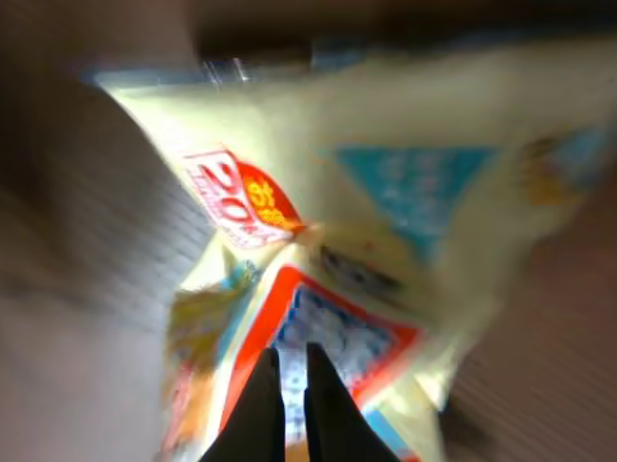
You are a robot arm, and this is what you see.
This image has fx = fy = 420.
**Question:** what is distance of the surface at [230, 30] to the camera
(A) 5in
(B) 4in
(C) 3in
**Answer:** A

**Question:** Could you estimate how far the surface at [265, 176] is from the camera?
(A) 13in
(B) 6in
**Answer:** B

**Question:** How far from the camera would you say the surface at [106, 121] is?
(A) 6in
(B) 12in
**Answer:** A

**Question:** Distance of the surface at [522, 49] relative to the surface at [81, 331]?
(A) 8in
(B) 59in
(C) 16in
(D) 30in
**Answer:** A

